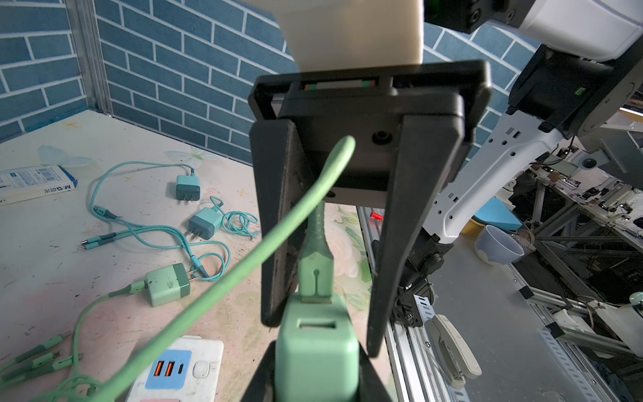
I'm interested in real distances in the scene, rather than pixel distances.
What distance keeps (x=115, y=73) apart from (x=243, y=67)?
0.321 m

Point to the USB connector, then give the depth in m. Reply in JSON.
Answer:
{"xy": [315, 271], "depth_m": 0.091}

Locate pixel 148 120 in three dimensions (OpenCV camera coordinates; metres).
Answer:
(-0.454, -0.257, 0.621)

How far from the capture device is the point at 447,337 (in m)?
0.395

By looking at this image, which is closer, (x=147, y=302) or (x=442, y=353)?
(x=147, y=302)

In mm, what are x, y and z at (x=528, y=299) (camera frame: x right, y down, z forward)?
(619, 213, 645)

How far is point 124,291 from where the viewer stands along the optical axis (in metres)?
0.291

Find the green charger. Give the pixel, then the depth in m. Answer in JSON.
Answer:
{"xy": [316, 355], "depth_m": 0.066}

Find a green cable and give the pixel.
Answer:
(223, 289)

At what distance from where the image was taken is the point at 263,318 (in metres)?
0.090

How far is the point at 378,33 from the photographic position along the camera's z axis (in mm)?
79

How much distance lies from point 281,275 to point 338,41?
8.7cm

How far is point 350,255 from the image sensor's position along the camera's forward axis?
512mm

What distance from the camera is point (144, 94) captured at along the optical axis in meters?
0.581

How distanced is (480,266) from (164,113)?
1.000 m

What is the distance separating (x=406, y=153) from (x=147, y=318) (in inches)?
13.80

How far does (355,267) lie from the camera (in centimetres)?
48.8

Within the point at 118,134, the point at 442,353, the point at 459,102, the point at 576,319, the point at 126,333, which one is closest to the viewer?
the point at 459,102

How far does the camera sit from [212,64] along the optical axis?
530 millimetres

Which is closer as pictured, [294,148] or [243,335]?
[294,148]
